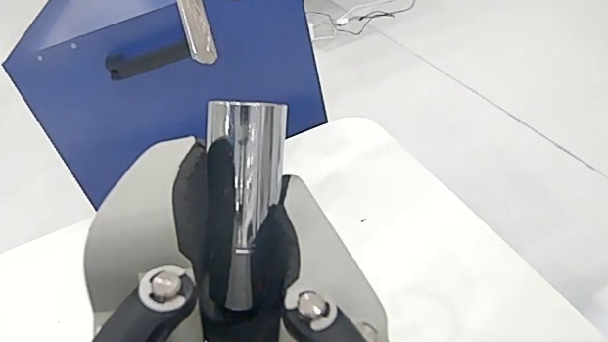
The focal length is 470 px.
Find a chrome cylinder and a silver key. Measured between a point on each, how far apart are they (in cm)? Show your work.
Chrome cylinder: at (244, 171), depth ~ 11.8 cm
Silver key: at (193, 17), depth ~ 13.7 cm
Gap across the image ~ 4.8 cm
Depth gap = 13.7 - 11.8 = 1.9 cm
Total distance = sqrt(gap across the image**2 + depth gap**2) = sqrt(4.8**2 + 1.9**2) = 5.2 cm
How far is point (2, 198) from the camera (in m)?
1.99
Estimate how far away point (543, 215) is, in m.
1.19
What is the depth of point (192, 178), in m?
0.12
